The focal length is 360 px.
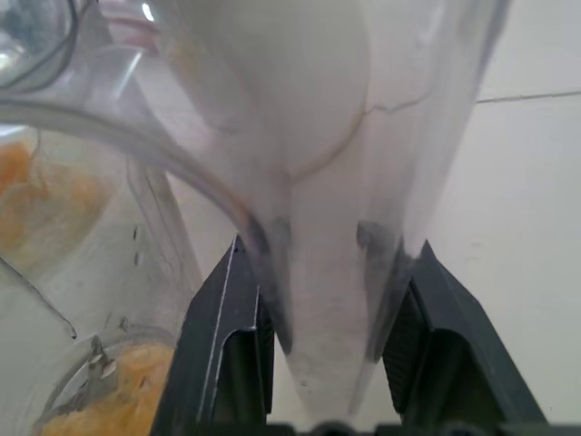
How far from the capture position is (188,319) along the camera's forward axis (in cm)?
6.7

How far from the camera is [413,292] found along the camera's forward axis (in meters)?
0.069

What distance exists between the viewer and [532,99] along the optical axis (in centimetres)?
21.4

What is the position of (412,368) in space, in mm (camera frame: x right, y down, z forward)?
(24, 28, 66)

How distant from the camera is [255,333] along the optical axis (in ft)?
0.203

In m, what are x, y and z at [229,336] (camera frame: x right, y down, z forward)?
(-0.010, 0.020, 0.061)

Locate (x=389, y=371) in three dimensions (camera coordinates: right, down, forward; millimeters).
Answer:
(22, 32, 75)

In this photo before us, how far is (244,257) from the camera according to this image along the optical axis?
7.5 centimetres

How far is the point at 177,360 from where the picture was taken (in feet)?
0.199

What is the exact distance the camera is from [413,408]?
0.224 feet

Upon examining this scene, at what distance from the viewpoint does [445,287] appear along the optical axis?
0.068 metres

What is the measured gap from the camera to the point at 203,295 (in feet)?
0.230
